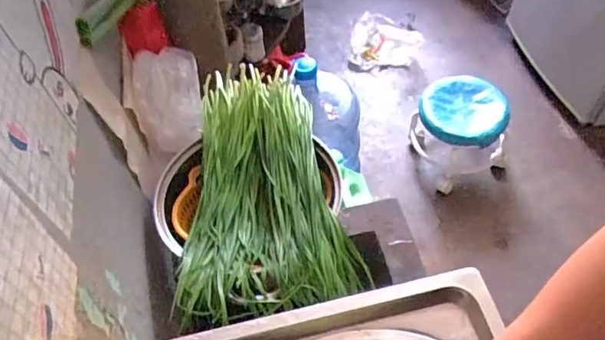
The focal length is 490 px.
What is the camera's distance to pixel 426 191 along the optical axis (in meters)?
1.510

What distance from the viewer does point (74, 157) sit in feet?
1.943

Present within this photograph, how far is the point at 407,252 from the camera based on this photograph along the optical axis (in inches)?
37.19

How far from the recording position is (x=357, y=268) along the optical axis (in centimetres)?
73.2

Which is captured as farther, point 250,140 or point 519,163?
point 519,163

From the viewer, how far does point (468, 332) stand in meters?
0.537

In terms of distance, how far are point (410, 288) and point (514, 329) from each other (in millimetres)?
204

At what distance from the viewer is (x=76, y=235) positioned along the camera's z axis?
1.792 feet

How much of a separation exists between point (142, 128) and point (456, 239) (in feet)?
3.092

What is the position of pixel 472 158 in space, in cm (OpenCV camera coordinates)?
(53.5, -3.8, 150.7)

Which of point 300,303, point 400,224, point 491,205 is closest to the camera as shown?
point 300,303

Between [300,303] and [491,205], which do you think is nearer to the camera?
[300,303]

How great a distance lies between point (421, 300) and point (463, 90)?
1.072 m

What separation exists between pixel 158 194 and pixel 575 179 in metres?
1.290

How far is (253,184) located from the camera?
0.854 metres

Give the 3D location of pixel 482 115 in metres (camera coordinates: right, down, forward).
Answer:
(0.531, -0.161, 1.407)

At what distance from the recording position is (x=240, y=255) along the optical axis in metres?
0.761

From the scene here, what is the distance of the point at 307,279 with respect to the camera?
0.705 meters

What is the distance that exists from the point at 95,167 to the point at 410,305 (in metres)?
0.437

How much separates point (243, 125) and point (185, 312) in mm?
347

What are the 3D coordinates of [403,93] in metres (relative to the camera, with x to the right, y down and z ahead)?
(0.382, -0.288, 1.819)

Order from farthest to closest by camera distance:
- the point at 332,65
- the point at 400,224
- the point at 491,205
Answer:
the point at 332,65 > the point at 491,205 > the point at 400,224

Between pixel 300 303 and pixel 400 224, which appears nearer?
pixel 300 303
